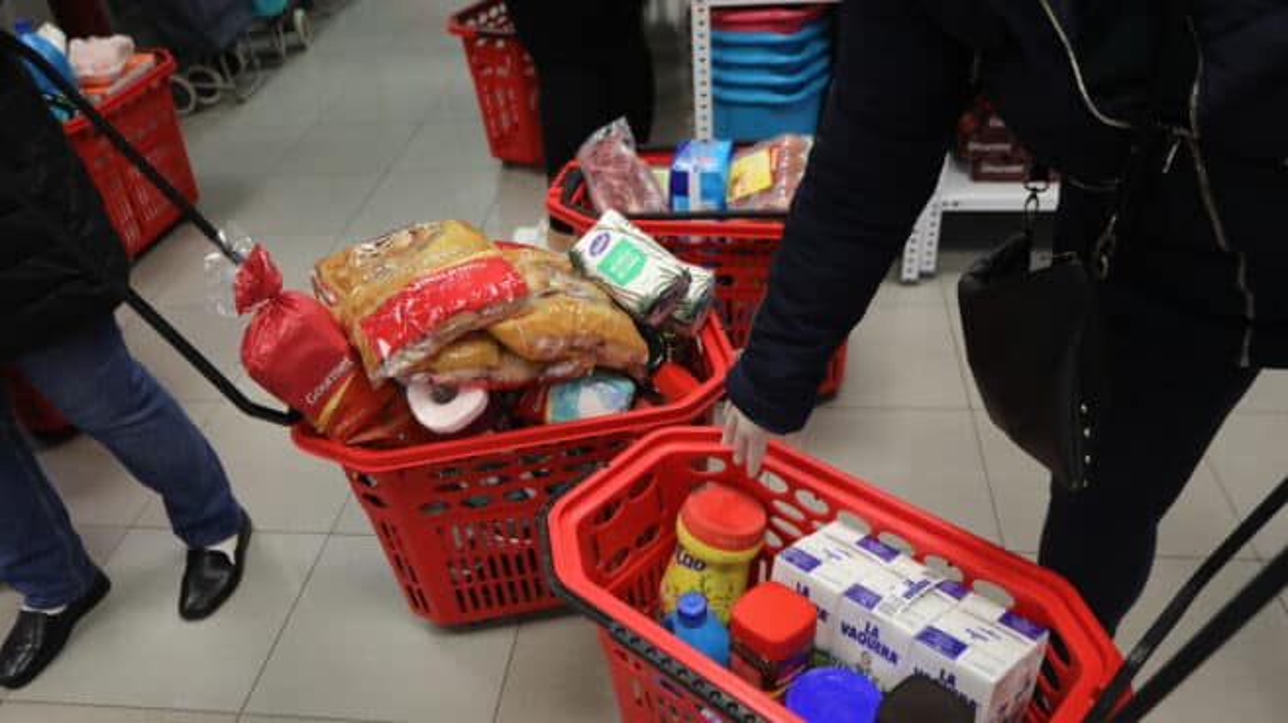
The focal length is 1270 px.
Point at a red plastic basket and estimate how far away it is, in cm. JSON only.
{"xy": [495, 500], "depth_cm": 152.9}
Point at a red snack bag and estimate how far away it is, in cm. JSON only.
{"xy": [315, 362], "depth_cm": 142.8}
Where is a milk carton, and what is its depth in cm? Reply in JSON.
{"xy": [886, 615], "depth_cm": 118.4}
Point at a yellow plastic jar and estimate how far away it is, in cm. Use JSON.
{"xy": [713, 549], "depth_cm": 130.5}
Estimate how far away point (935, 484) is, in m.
1.881
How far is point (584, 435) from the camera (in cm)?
146.4
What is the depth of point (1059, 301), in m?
1.045
